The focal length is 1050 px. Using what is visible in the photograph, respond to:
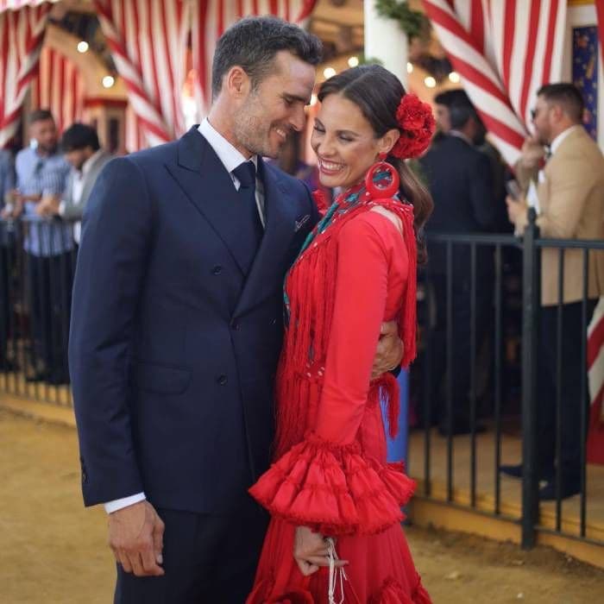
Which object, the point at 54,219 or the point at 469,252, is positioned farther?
the point at 54,219

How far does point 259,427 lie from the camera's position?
262 centimetres

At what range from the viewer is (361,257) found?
2451 mm

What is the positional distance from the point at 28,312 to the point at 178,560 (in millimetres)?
6223

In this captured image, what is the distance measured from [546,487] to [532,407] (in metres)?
0.52

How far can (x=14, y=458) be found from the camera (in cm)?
682

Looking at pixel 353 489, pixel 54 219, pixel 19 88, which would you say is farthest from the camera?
pixel 19 88

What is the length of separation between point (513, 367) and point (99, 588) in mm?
3732

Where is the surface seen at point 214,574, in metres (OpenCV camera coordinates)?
(-0.22, 0.68, 2.61)

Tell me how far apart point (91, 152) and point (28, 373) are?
2.02 m

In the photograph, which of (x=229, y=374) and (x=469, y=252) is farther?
(x=469, y=252)

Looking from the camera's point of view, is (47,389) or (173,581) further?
(47,389)

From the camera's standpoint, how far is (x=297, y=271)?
2.58m

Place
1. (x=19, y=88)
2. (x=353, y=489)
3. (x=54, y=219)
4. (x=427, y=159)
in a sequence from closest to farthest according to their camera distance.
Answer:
(x=353, y=489)
(x=427, y=159)
(x=54, y=219)
(x=19, y=88)

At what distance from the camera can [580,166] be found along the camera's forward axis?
5023mm

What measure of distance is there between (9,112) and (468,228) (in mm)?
5093

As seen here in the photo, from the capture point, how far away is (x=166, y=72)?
7793 mm

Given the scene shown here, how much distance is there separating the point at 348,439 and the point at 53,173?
6552 mm

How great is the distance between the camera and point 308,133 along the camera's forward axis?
1540 centimetres

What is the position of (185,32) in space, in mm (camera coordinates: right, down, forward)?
(-858, -1979, 7695)

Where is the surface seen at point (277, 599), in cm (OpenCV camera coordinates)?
(-6, 72, 253)

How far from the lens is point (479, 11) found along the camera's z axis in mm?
5738

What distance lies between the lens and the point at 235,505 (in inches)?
102
